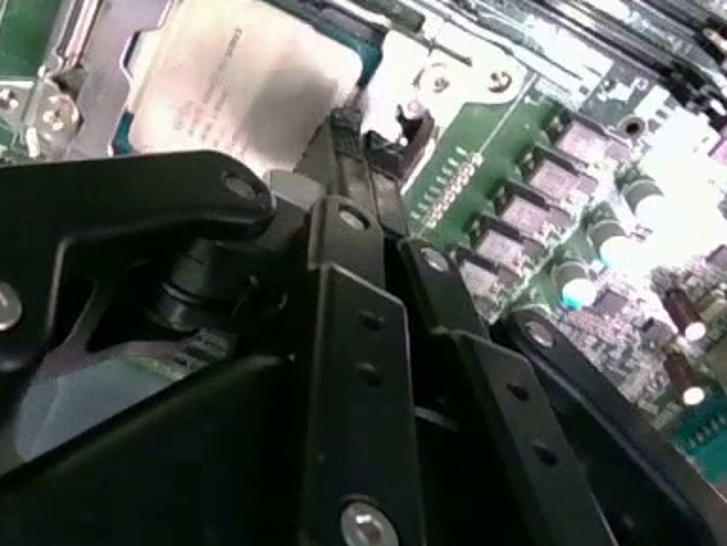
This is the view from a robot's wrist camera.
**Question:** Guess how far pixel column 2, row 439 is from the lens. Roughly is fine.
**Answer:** 7 cm

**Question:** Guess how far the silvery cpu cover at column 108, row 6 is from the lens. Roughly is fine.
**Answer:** 14 cm

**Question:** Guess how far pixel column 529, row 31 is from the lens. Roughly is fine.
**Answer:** 15 cm

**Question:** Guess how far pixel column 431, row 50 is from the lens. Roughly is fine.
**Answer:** 15 cm

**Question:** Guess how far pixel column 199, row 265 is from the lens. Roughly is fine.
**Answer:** 10 cm

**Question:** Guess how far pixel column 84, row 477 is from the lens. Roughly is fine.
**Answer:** 6 cm

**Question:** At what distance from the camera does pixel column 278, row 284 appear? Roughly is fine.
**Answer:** 11 cm

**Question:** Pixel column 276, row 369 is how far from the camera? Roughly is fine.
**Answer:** 9 cm

